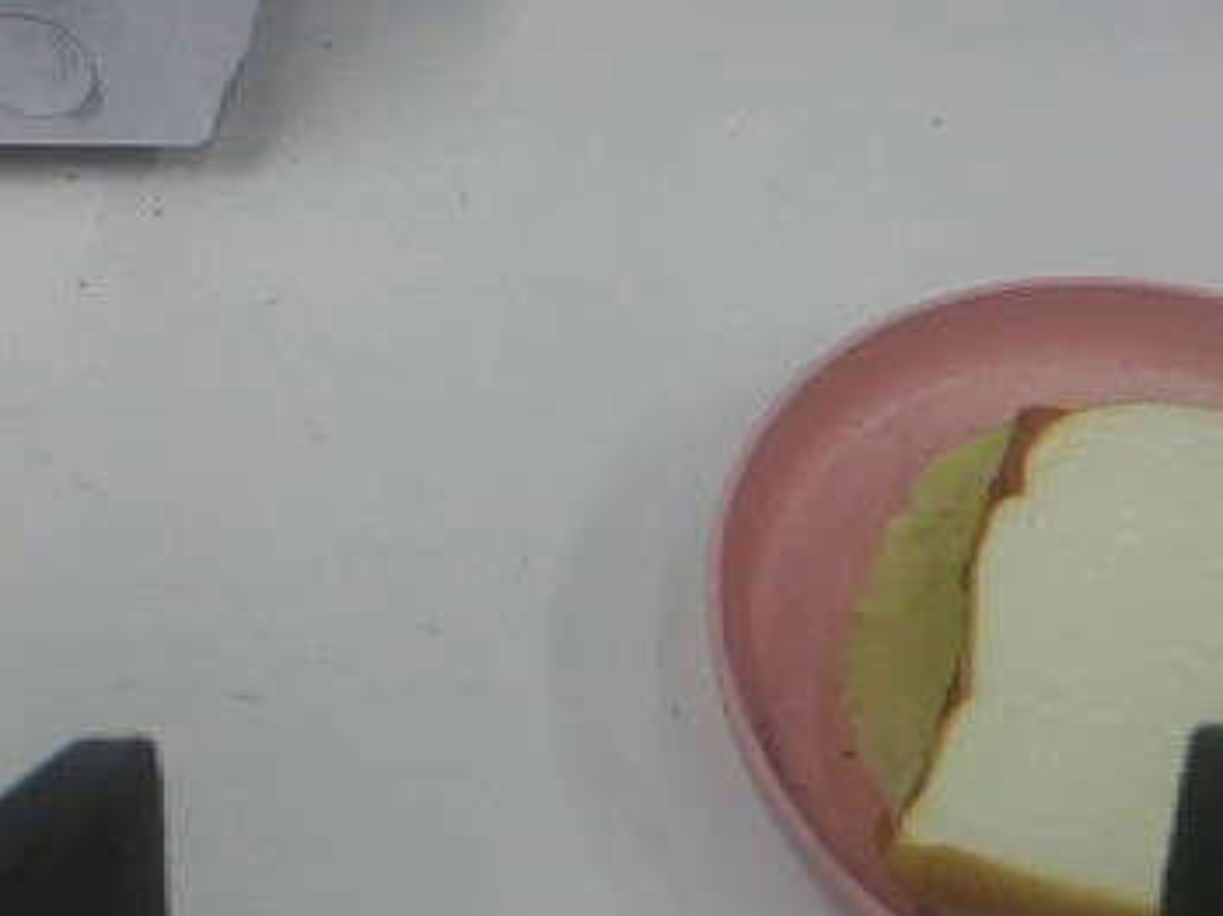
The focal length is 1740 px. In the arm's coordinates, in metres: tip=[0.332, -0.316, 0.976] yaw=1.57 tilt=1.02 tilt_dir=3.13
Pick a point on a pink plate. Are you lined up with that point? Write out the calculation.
Pink plate: at (791, 508)
Where the gripper would land, going straight down: below the picture
Gap right in the picture ≈ 0.042 m
Gap up in the picture ≈ 0.194 m
Picture right, in the arm's axes = (cos(yaw), sin(yaw)) = (cos(1.57), sin(1.57)) = (0.001, 1.000)
Picture up, in the arm's axes = (-sin(yaw), cos(yaw)) = (-1.000, 0.001)
Move = gap right × picture right + gap up × picture up = 0.042 × (0.001, 1.000) + 0.194 × (-1.000, 0.001) = (-0.194, 0.042) m
Target = tip + move = (0.332, -0.316) + (-0.194, 0.042) = (0.138, -0.274) m
Distance to move = √((-0.194)² + 0.042²) = 0.198 m
Lined up (within 0.02 m)? 0.198 ≥ 0.02, so no
